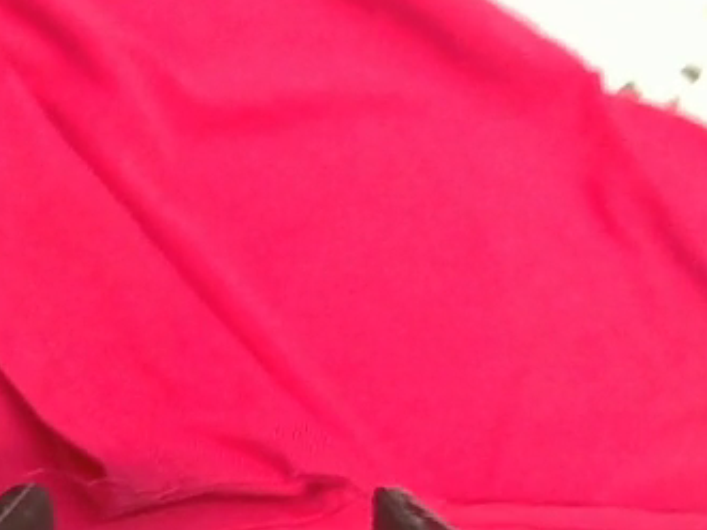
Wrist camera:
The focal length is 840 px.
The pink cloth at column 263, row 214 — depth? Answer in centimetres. 25.0cm
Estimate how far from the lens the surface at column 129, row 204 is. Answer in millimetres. 226mm
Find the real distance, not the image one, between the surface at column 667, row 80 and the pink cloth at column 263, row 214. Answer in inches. 10.1in
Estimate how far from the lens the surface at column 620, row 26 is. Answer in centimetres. 41.7cm
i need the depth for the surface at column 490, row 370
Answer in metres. 0.281m
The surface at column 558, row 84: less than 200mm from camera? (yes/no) No
